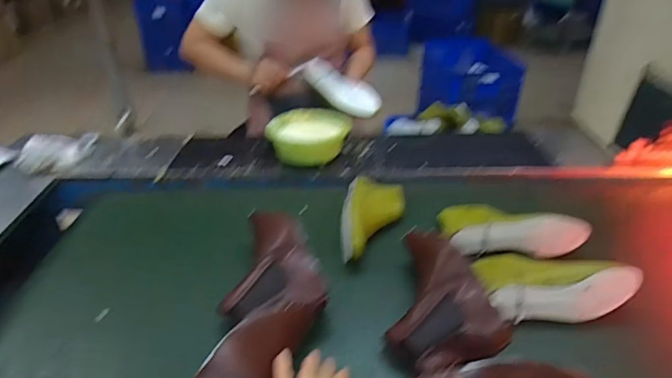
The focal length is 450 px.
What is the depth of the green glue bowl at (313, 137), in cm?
112.1
